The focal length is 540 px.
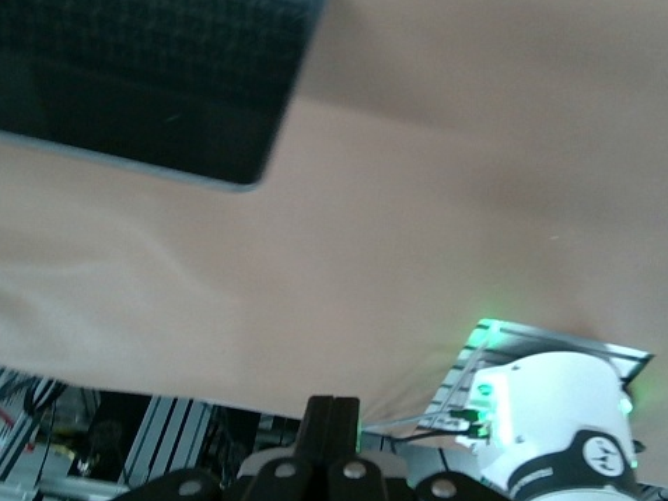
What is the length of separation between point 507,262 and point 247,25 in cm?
30.3

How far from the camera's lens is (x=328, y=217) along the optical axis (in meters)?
0.482

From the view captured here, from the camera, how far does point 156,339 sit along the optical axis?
0.636 m

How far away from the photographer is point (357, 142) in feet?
1.395

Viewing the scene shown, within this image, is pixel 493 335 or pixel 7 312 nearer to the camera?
pixel 493 335

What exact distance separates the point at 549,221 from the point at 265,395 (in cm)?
41.5

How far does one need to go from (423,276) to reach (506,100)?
0.194 meters

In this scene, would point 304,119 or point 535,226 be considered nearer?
point 304,119

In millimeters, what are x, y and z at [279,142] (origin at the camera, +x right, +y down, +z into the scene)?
(-43, -87, 436)

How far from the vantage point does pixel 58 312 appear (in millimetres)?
621

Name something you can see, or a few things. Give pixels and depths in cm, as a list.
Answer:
- laptop (104, 49): 39.2 cm

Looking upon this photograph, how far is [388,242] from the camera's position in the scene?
1.621 feet

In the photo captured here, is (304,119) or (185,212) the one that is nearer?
(304,119)

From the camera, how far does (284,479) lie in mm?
116

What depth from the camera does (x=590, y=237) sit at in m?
0.463

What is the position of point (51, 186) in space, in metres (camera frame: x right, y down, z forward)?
(-0.251, -0.057, 0.495)

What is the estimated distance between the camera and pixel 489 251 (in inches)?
19.21
